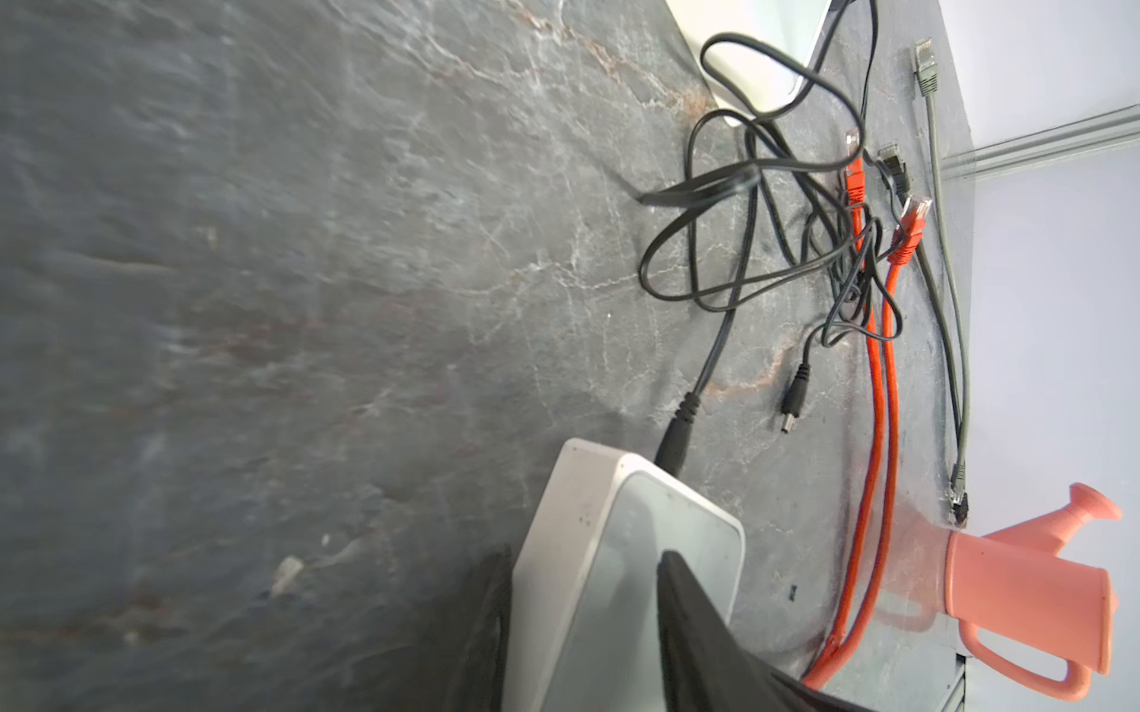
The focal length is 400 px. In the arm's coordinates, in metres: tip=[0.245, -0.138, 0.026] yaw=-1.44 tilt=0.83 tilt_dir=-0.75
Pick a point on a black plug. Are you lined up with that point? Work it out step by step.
Black plug: pixel (797, 389)
Spot straight below the gripper: (573, 582)
Gap right in the image: about 0.150 m
Gap up in the image: about 0.035 m
Image right, in the arm's axes = (cos(yaw), sin(yaw)) = (cos(-1.44), sin(-1.44)) = (0.130, -0.991)
Image up, in the arm's axes = (-sin(yaw), cos(yaw)) = (0.991, 0.130)
Move = gap right * image right + gap up * image up = 0.150 * (0.130, -0.991) + 0.035 * (0.991, 0.130) = (0.054, -0.144) m
Target = tip + move = (0.245, -0.138) + (0.054, -0.144) = (0.299, -0.282) m
Length of the move = sqrt(0.054^2 + (-0.144)^2) = 0.154 m
Lined up (within 0.02 m)? 0.154 >= 0.02, so no
